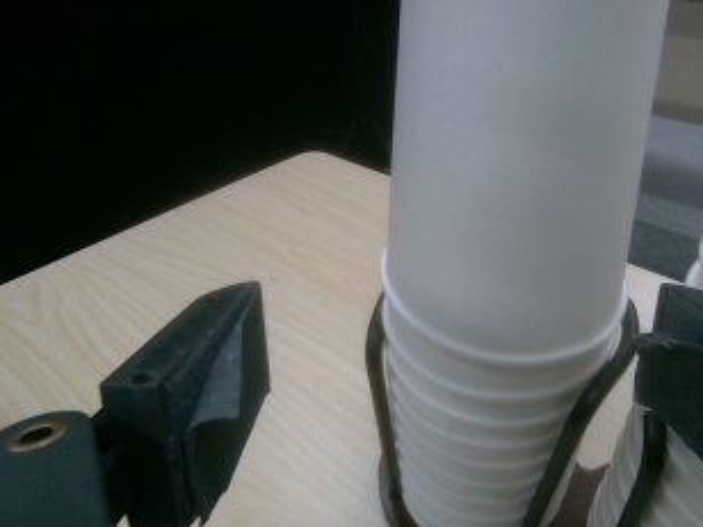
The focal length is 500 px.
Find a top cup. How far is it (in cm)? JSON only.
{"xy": [521, 172], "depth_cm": 12.4}
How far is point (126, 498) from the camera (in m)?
0.065
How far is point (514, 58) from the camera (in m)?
0.111
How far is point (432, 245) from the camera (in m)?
0.146
